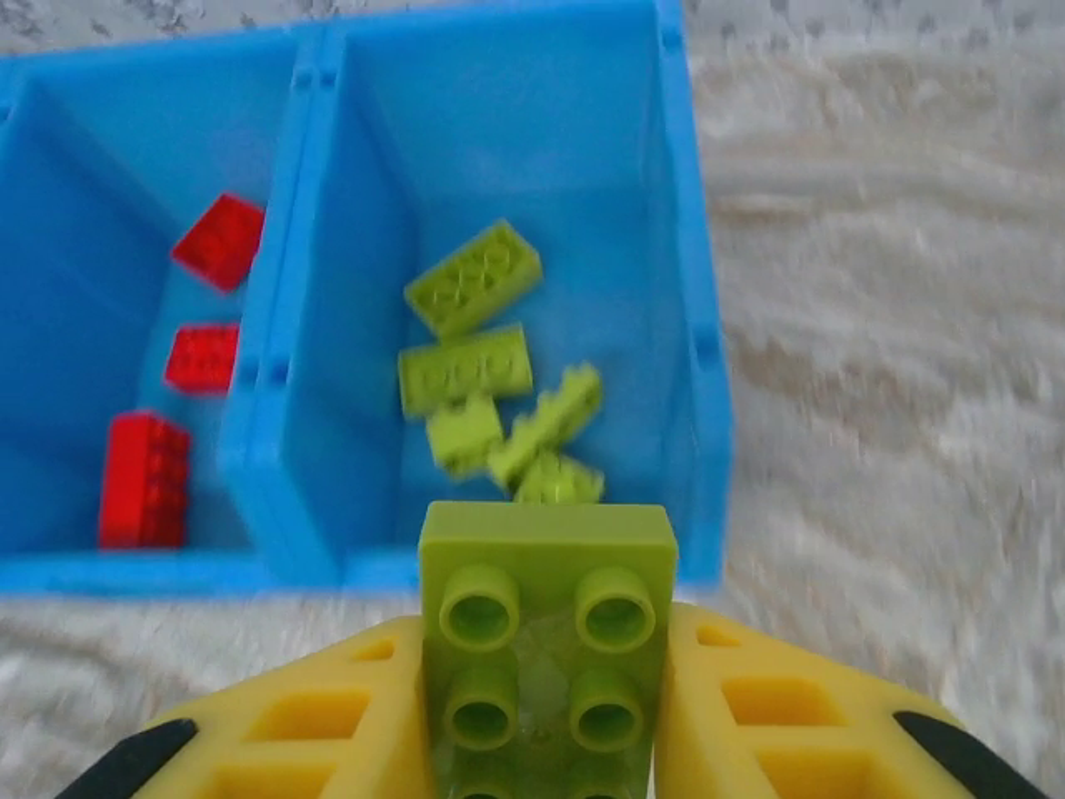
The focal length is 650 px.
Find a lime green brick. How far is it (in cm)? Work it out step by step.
Position in the image: (544, 598)
Opposite edges: (425, 650), (664, 650)
Span in the image = 664 - 425 = 239 px
Physical span ≈ 3.0 cm
Depth = focal length · physical span / span in the image = 650 · 3.0 / 239 = 8.2 cm
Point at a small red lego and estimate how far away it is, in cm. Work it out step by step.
Position in the image: (220, 248)
Opposite edges: (201, 275), (250, 204)
Span in the image = √((250 - 201)² + (275 - 204)²) = 86 px
Physical span ≈ 4.8 cm
Depth = focal length · physical span / span in the image = 650 · 4.8 / 86 = 36.3 cm
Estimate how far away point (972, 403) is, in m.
0.297
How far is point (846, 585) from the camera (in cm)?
27.5
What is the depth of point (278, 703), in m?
0.069
